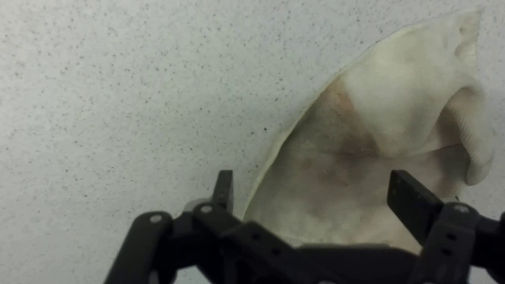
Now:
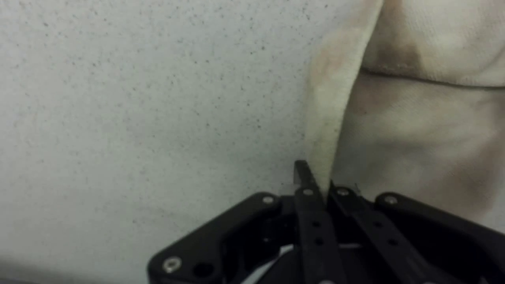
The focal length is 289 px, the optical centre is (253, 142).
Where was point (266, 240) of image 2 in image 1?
on the gripper
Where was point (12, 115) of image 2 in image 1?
[69, 261]
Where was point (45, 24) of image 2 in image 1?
[85, 193]
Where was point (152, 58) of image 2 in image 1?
[174, 192]
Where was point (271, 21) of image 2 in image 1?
[259, 145]
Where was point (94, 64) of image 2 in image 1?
[129, 209]
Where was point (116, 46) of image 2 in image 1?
[144, 192]
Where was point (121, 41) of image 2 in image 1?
[147, 188]
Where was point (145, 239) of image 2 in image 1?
out of view
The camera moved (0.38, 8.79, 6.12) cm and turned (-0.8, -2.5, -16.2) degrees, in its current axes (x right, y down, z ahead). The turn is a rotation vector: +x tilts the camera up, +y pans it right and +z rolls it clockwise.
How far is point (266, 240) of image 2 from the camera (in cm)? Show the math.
Same point in image 1: it moves with the camera, so can't triangulate
Depth by eye ≈ 12.3 cm
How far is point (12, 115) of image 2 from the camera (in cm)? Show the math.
Same point in image 1: (69, 261)
Lens distortion: small
With the camera's turn undone = (69, 261) rotated by (0.8, 2.5, 16.2) degrees = (63, 201)
Disparity in y = 201 − 115 = 86 px
Pixels from centre = 201 − 142 = 59 px
Depth = (focal length × move down − pixels from centre × move ahead) ÷ disparity = (289 × 8.79 − 59 × 6.12) ÷ 86 = (2540.31 − 361.08) ÷ 86 = 2179.23 ÷ 86 = 25.3 cm
